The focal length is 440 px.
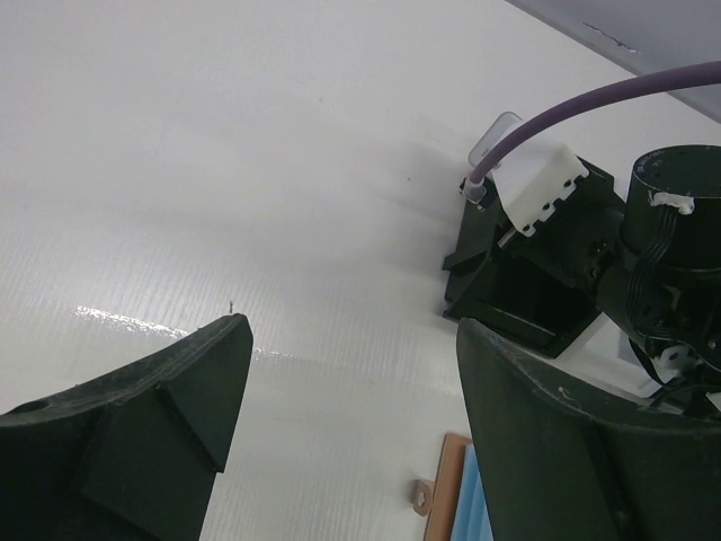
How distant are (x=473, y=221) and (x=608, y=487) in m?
0.36

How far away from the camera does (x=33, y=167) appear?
31.9 centimetres

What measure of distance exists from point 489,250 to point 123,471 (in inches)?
12.05

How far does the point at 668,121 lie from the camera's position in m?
0.60

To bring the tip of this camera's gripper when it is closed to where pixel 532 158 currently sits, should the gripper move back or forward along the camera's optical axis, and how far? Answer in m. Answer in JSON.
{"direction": "forward", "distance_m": 0.118}

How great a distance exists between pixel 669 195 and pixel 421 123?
0.28 meters

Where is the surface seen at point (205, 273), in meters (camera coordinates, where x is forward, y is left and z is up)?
(0.341, 0.121, -0.001)

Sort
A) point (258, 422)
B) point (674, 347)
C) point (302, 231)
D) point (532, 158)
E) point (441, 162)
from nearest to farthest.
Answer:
1. point (674, 347)
2. point (532, 158)
3. point (258, 422)
4. point (302, 231)
5. point (441, 162)

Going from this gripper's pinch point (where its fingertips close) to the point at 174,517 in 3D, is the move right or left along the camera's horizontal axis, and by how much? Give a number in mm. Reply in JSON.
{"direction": "left", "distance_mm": 35}

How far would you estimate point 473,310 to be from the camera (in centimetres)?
36.7

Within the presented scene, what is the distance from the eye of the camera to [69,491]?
0.203 ft

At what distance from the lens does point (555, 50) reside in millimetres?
543

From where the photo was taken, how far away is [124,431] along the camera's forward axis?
7.3 centimetres

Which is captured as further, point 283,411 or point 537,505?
point 283,411

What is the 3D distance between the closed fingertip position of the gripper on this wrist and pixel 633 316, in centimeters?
18.0

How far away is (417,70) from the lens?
456mm

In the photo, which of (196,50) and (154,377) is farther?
(196,50)

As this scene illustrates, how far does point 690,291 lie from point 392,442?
0.24 meters

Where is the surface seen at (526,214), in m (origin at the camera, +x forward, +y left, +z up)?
(0.284, -0.106, 0.037)

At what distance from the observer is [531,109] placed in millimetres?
502

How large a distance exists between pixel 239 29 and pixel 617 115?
467 millimetres

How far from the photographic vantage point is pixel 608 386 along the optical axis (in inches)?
16.14

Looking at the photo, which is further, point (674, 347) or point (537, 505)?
point (674, 347)

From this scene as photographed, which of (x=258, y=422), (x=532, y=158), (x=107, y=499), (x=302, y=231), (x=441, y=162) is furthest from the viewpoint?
(x=441, y=162)

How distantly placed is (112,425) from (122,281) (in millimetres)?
287

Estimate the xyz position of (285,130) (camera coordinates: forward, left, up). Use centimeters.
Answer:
(38.9, 6.7, 12.4)

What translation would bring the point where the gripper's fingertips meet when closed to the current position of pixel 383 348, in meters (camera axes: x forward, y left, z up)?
(0.226, -0.023, -0.049)
